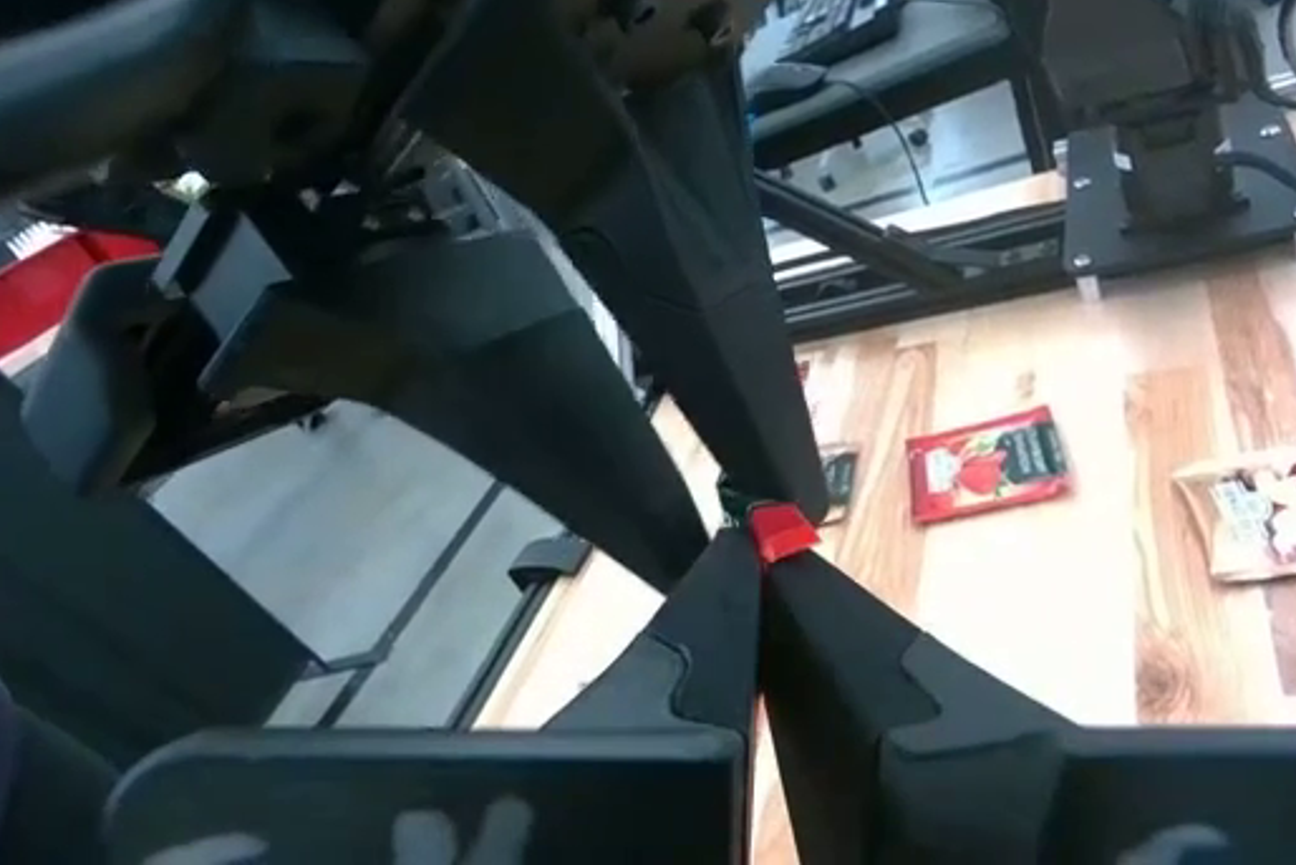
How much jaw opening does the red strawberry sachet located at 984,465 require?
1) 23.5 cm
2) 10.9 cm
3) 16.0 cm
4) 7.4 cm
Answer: 4
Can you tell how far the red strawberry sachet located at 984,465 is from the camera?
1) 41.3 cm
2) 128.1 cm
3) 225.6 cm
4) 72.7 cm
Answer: 1
